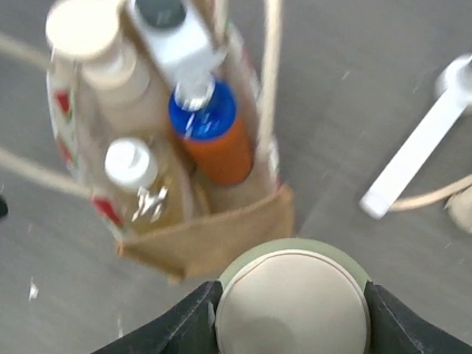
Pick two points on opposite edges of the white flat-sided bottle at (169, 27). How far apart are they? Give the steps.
Actual size ≈ 4.9 cm
Edges: (142, 42), (198, 11)
Apparent size = √((198 - 142)² + (42 - 11)²) = 64 px
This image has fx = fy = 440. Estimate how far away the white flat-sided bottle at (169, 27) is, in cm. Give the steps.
Distance = focal length · actual size / apparent size = 440 · 4.9 / 64 = 33.7 cm
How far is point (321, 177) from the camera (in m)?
0.482
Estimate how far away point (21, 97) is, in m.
0.499
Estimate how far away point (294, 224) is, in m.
0.471
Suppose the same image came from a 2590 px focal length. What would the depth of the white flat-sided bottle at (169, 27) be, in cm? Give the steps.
Distance = focal length · actual size / apparent size = 2590 · 4.9 / 64 = 198.3 cm
